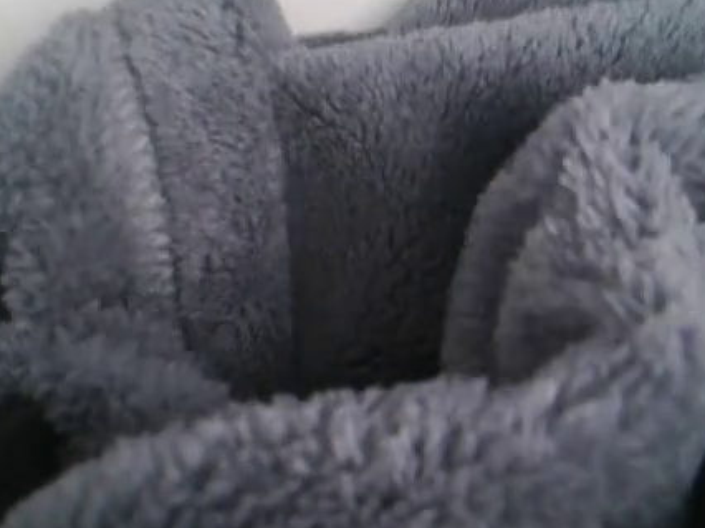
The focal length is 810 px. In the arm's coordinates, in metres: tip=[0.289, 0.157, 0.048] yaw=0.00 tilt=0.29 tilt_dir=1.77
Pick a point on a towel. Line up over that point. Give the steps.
Towel: at (326, 232)
Going straight down, the gripper lands at: (374, 397)
Offset right in the picture: about -0.010 m
Offset up in the picture: about 0.037 m
Picture right, in the arm's axes = (cos(yaw), sin(yaw)) = (cos(0.00), sin(0.00)) = (1.000, 0.000)
Picture up, in the arm's axes = (-sin(yaw), cos(yaw)) = (0.000, 1.000)
Move = offset right * picture right + offset up * picture up = -0.010 * (1.000, 0.000) + 0.037 * (0.000, 1.000) = (-0.010, 0.037) m
Target = tip + move = (0.289, 0.157) + (-0.010, 0.037) = (0.279, 0.194) m
Length of the move = sqrt((-0.010)^2 + 0.037^2) = 0.038 m
Lined up before the move (within 0.02 m)? 0.038 >= 0.02, so no
